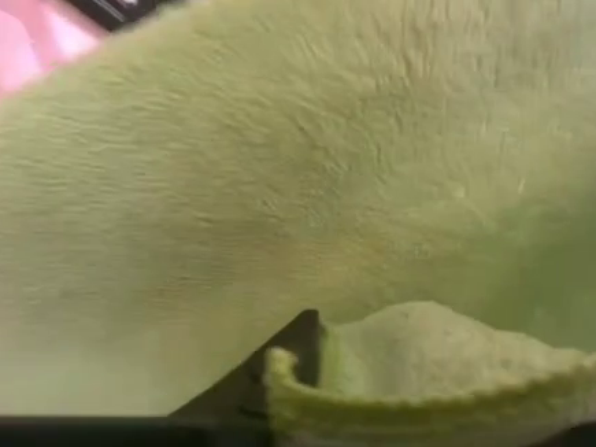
In the gripper's frame of reference, is the towel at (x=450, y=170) up or down from the jaws' axis, and how much? Measure in metres. Digits only. Count down as positive.

-0.03

how far do the fingers have to go forward to get to the towel
Measure in metres. Digits only.

0.03

hmm, the towel... left of my hand or right?

right

